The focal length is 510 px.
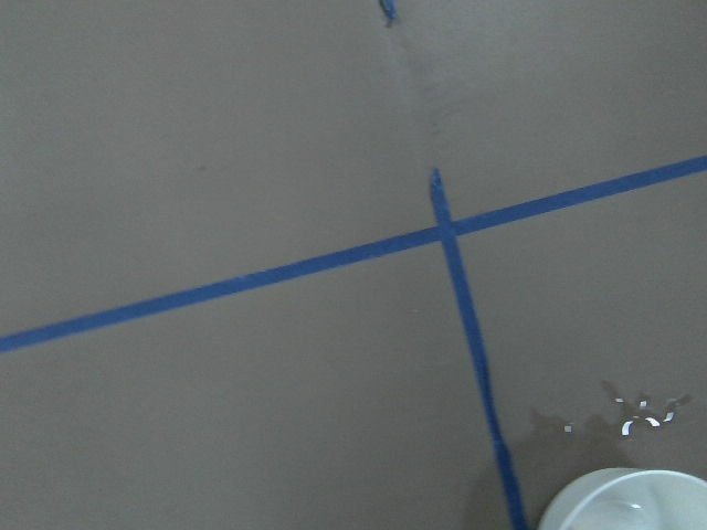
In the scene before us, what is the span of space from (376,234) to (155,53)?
0.636 feet

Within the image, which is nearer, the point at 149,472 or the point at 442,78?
the point at 149,472

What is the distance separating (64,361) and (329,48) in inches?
10.61

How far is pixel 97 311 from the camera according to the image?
1.085ft

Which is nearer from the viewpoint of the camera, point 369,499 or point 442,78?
point 369,499

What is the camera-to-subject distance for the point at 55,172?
13.36 inches

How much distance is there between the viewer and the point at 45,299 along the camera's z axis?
0.33 metres

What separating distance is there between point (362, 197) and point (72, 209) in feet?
0.63

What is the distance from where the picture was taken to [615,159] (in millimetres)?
345

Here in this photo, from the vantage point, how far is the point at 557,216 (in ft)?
1.12

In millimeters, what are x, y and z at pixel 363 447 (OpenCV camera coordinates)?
(6, 114, 326)

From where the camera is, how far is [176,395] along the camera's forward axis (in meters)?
0.33

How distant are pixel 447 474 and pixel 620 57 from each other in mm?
303

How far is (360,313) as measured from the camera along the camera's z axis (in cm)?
33.3

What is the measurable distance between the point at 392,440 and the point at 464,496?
2.24 inches

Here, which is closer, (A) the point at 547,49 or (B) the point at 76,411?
(B) the point at 76,411

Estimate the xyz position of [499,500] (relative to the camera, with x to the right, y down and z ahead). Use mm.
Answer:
(92, 147, 324)

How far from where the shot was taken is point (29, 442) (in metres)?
0.32

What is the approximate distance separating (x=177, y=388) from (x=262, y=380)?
0.05 metres

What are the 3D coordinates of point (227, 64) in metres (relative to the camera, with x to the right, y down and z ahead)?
(-0.086, -0.138, 0.348)

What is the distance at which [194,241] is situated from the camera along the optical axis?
1.102 feet
